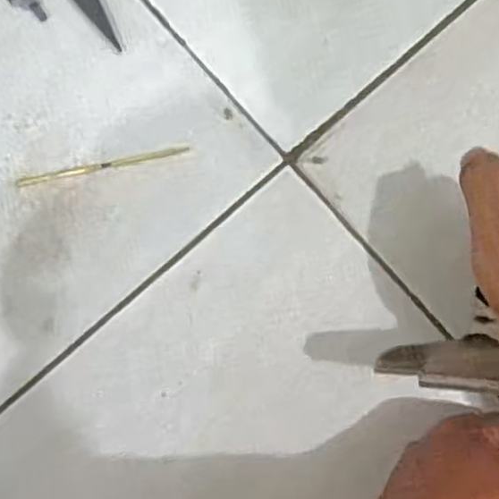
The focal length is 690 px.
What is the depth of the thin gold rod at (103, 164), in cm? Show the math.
Edges: (15, 184), (190, 148)
Physical span ≈ 10.7 cm
Span in the image = √((190 - 15)² + (184 - 148)²) = 179 px
Depth = focal length × physical span / span in the image = 690 × 10.7 / 179 = 41.2 cm
